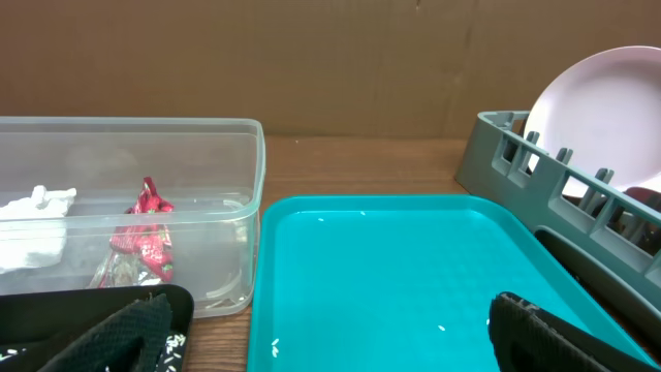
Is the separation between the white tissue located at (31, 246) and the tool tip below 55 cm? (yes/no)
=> yes
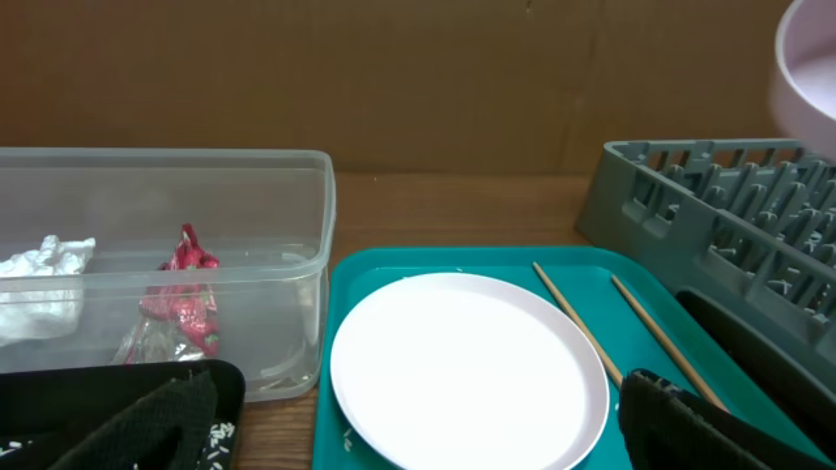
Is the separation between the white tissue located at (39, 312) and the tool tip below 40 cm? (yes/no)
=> yes
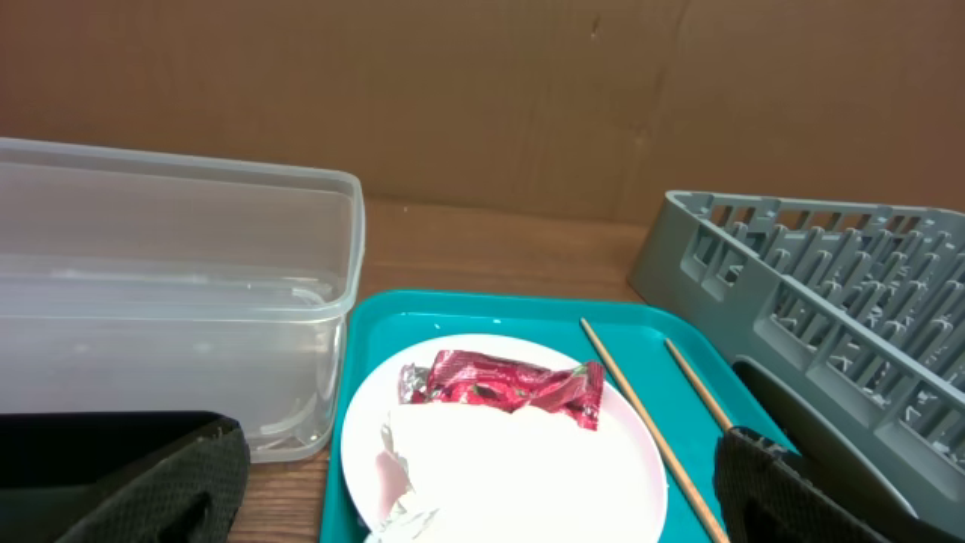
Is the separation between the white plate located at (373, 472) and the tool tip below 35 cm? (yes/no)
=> yes
